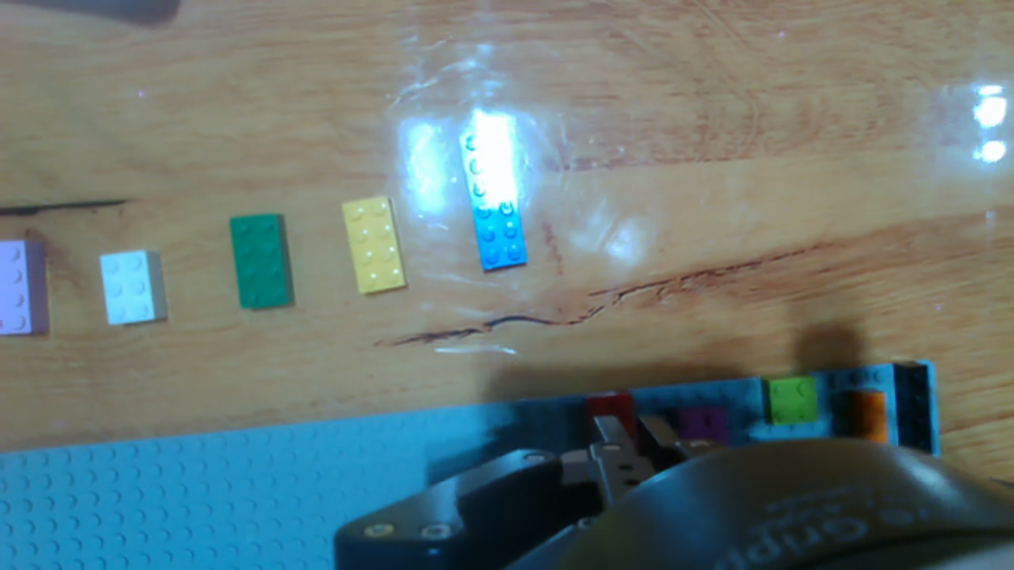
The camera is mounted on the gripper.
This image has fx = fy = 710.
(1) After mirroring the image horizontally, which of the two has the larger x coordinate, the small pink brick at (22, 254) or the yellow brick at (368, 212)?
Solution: The small pink brick
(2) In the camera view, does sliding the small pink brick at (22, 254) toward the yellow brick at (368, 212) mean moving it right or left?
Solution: Right
